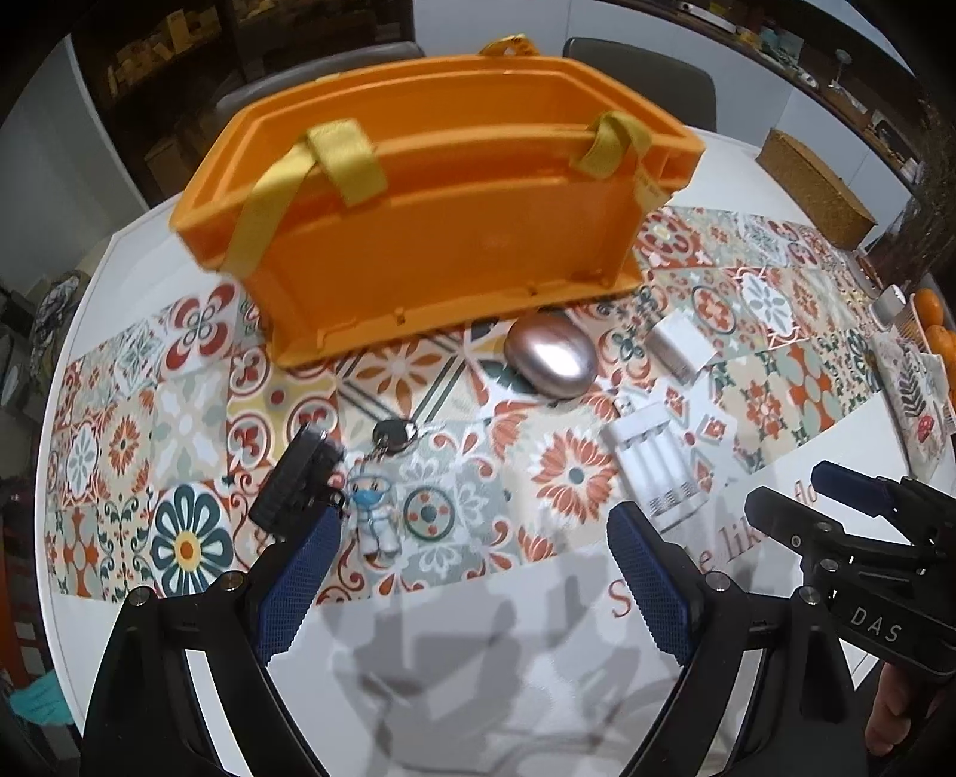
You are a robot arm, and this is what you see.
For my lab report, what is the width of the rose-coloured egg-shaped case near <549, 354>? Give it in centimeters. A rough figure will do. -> 6
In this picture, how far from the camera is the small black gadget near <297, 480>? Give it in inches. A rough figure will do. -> 7
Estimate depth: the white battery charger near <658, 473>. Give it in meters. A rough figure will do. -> 0.21
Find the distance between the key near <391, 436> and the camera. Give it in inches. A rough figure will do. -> 9
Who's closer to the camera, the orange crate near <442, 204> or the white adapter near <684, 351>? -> orange crate
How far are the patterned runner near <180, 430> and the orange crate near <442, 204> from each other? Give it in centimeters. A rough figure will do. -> 26
